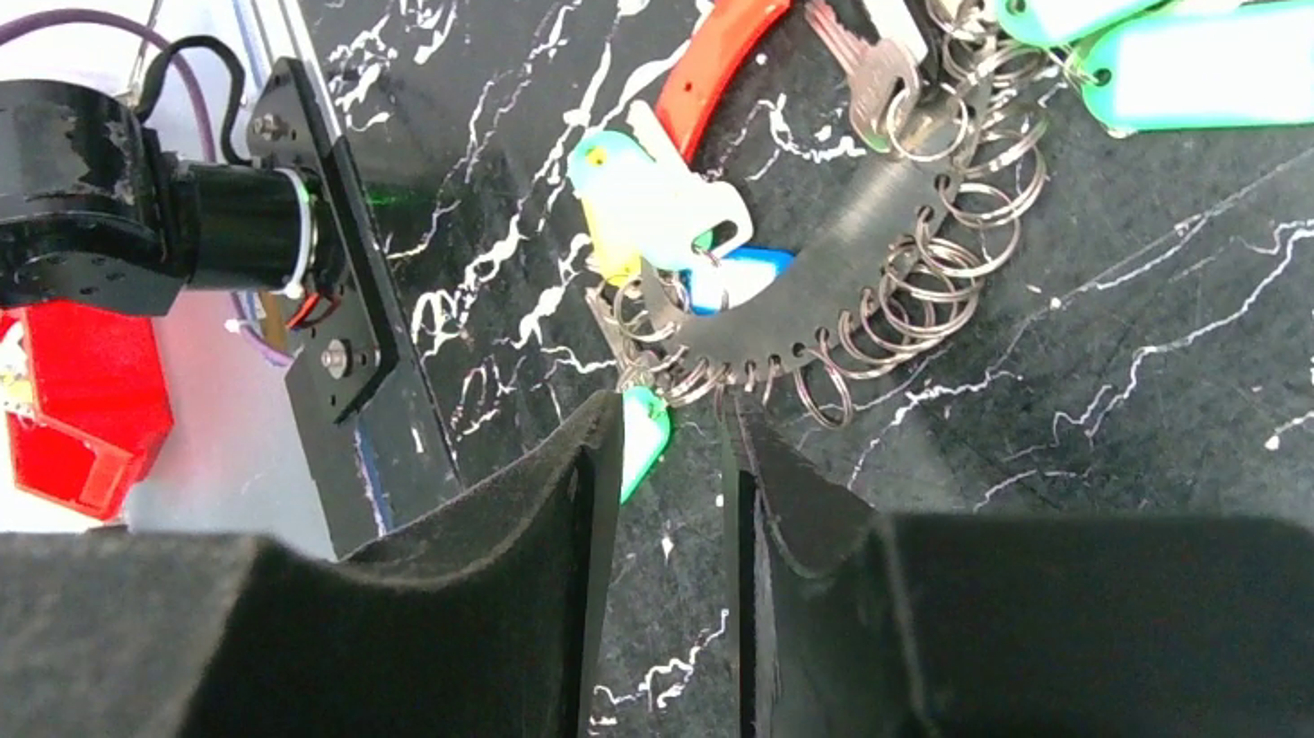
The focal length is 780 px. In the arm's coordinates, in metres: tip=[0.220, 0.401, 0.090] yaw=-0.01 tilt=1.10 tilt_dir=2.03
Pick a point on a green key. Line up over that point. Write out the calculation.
Green key: pixel (1275, 63)
Spot straight below the gripper: (854, 390)
Gap right in the image ~ 0.092 m
Gap up in the image ~ 0.063 m
Image right, in the arm's axes = (cos(yaw), sin(yaw)) = (cos(-0.01), sin(-0.01)) = (1.000, -0.010)
Image up, in the arm's axes = (-sin(yaw), cos(yaw)) = (0.010, 1.000)
Move = gap right * image right + gap up * image up = 0.092 * (1.000, -0.010) + 0.063 * (0.010, 1.000) = (0.093, 0.062) m
Target = tip + move = (0.220, 0.401) + (0.093, 0.062) = (0.313, 0.463) m
Distance to move = sqrt(0.093**2 + 0.062**2) = 0.112 m
Lined up to begin with (within 0.02 m)? 0.112 >= 0.02, so no
